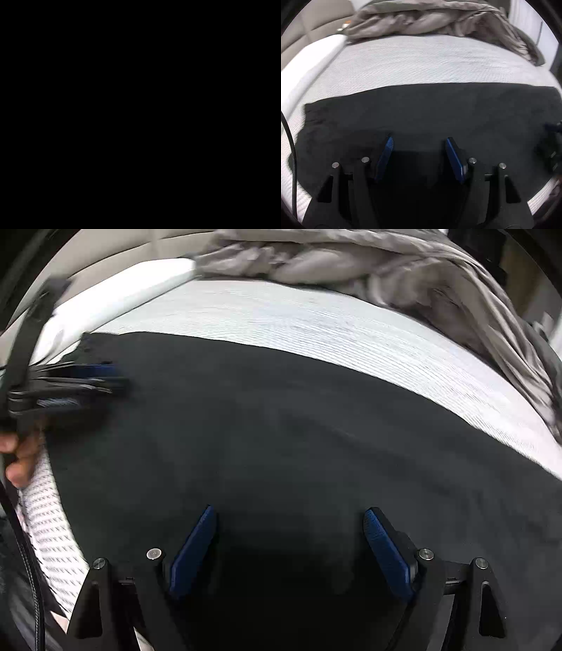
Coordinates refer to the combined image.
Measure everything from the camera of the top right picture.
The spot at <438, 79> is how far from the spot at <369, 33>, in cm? Roughly 49 centimeters in a straight line.
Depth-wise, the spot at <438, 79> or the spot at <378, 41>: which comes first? Looks like the spot at <438, 79>.
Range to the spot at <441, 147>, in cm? I'd say 14 centimeters.
